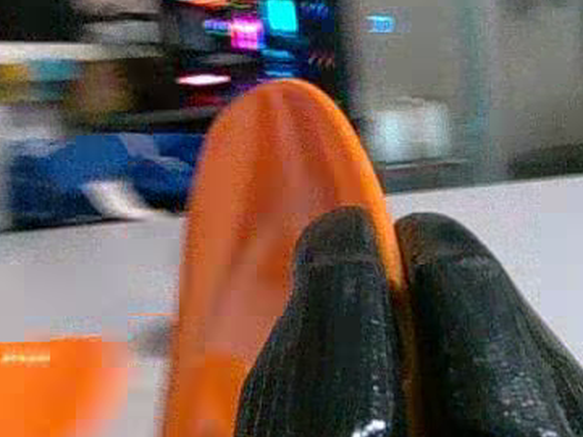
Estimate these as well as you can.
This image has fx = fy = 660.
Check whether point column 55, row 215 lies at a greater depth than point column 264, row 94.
Yes

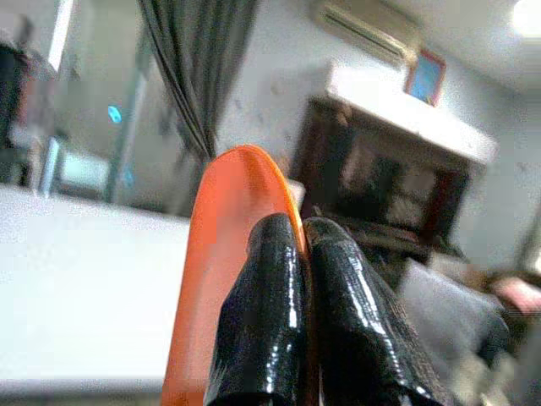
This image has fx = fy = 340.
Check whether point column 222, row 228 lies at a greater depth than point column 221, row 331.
Yes

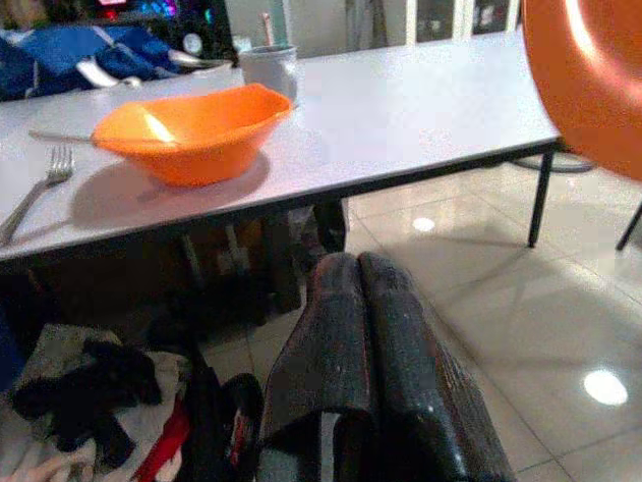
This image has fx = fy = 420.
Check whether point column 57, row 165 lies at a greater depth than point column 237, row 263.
No

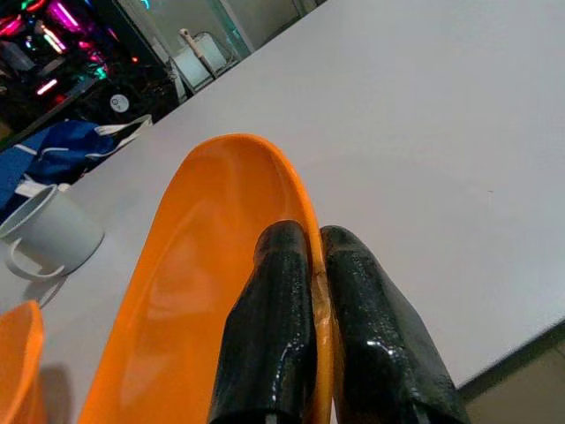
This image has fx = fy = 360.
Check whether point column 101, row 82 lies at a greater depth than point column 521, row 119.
Yes

